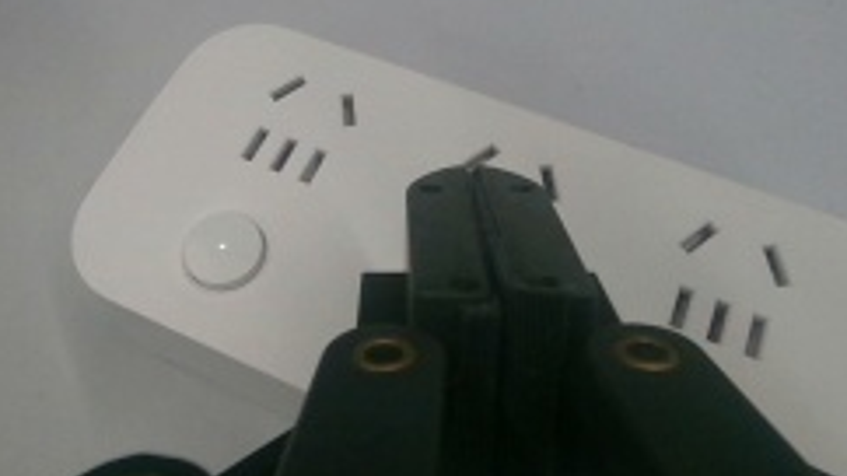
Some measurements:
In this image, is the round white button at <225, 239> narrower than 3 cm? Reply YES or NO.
YES

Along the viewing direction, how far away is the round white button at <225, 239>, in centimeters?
~14.0 cm

